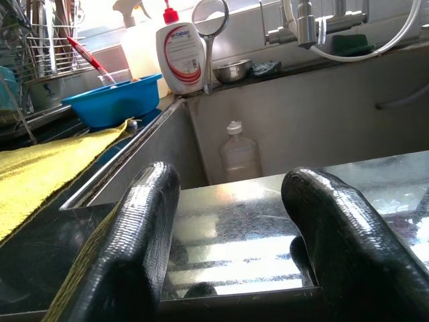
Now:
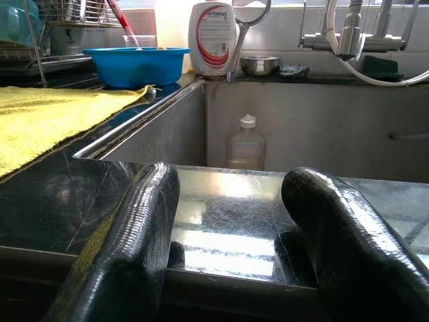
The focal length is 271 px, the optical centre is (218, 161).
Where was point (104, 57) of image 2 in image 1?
[81, 102]
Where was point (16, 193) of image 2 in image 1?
[8, 259]
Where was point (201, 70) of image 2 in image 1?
[179, 90]
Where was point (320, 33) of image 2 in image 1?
[282, 26]
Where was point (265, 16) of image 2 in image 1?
[226, 24]
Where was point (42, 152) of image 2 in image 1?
[31, 212]
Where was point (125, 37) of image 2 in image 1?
[100, 77]
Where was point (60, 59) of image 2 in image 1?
[44, 113]
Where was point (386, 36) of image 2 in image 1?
[346, 13]
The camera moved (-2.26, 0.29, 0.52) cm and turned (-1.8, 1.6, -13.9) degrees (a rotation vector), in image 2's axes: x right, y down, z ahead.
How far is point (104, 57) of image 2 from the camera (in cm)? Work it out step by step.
Match in image 1: (81, 102)
Lens distortion: small
Without the rotation = (81, 102) rotated by (1.8, -1.6, 13.9) degrees = (90, 59)
Shift in x = 90 − 104 = -14 px
Pixels from centre = 90 − 218 = -128 px
Depth = (focal length × move right − pixels from centre × move ahead) ÷ shift = (271 × (-2.26) − (-128) × 0.52) ÷ (-14) = (-612.46 − (-66.56)) ÷ (-14) = -545.9 ÷ (-14) = 39.0 cm
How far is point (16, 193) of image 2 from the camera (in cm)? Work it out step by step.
Match in image 1: (8, 259)
Lens distortion: small
Without the rotation = (8, 259) rotated by (1.8, -1.6, 13.9) degrees = (-19, 197)
Shift in x = -19 − 16 = -35 px
Pixels from centre = -19 − 218 = -237 px
Depth = (focal length × move right − pixels from centre × move ahead) ÷ shift = (271 × (-2.26) − (-237) × 0.52) ÷ (-35) = (-612.46 − (-123.24)) ÷ (-35) = -489.22 ÷ (-35) = 14.0 cm
